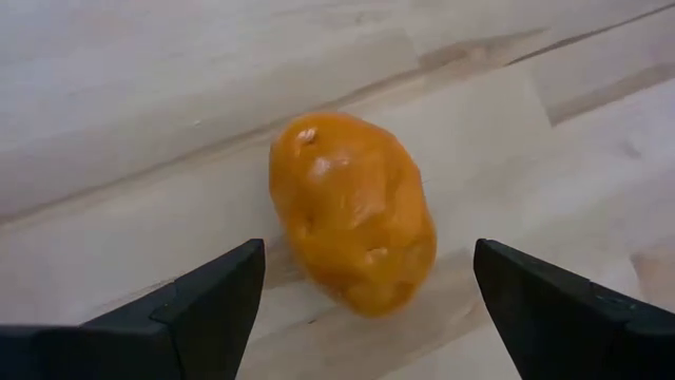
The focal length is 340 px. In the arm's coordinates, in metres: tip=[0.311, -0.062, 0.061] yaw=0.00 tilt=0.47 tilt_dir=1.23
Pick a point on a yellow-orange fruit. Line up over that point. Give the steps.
Yellow-orange fruit: pixel (345, 184)
Going straight down, the gripper lands at: (360, 249)
Error right in the picture ≈ -0.005 m
Error up in the picture ≈ 0.024 m
Picture right, in the arm's axes = (cos(yaw), sin(yaw)) = (cos(0.00), sin(0.00)) = (1.000, 0.000)
Picture up, in the arm's axes = (-sin(yaw), cos(yaw)) = (0.000, 1.000)
Move = error right * picture right + error up * picture up = -0.005 * (1.000, 0.000) + 0.024 * (0.000, 1.000) = (-0.005, 0.024) m
Goal = tip + move = (0.311, -0.062) + (-0.005, 0.024) = (0.306, -0.038) m
Distance to move = sqrt((-0.005)^2 + 0.024^2) = 0.025 m
Lined up to begin with (within 0.02 m)? 0.025 >= 0.02, so no
